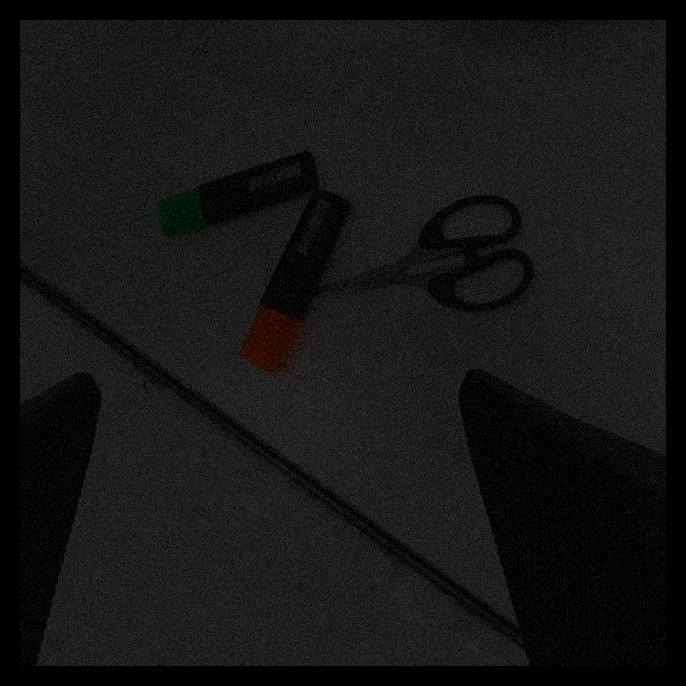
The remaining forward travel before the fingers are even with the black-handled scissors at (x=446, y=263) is 13.7 centimeters.
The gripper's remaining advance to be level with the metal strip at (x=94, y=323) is 17.3 centimeters.
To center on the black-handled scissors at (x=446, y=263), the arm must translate right.
